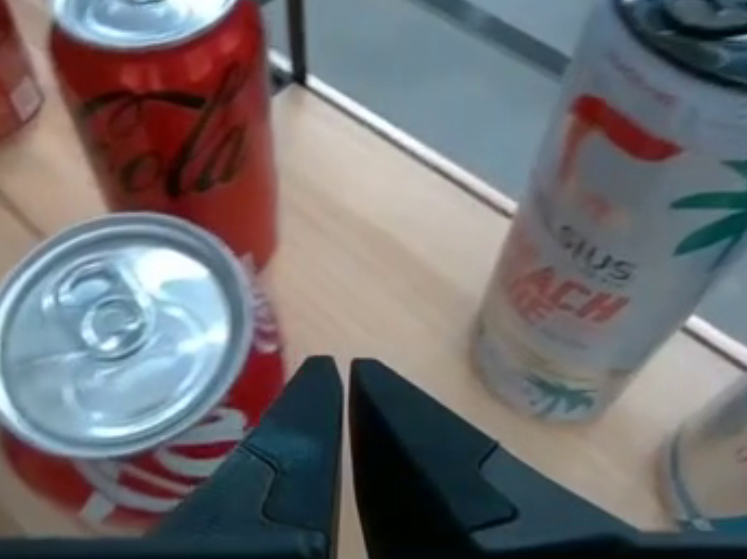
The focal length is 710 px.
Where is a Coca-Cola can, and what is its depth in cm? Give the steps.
Pixel: (128, 343)
Edges: (19, 474), (224, 247)
Apparent size = √((224 - 19)² + (474 - 247)²) = 306 px
Real size ≈ 6.0 cm
Depth = focal length × real size / apparent size = 710 × 6.0 / 306 = 13.9 cm
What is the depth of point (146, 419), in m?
0.128
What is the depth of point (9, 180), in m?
0.384
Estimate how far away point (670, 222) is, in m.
0.151
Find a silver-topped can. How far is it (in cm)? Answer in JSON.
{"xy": [739, 53], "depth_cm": 13.0}
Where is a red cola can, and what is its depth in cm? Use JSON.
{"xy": [156, 44], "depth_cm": 18.5}
